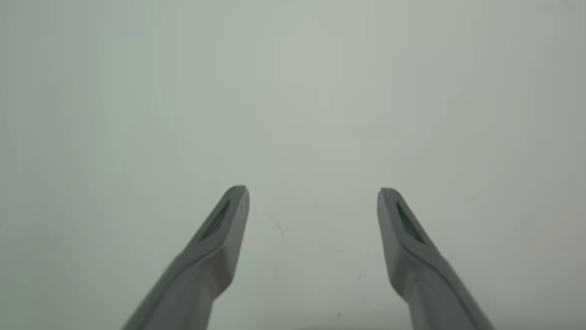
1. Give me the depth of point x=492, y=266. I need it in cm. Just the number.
38.7
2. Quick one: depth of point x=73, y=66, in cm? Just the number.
45.3
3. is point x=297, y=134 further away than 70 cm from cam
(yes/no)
no
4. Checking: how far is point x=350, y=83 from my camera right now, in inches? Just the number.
15.2
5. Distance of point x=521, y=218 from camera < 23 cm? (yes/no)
no
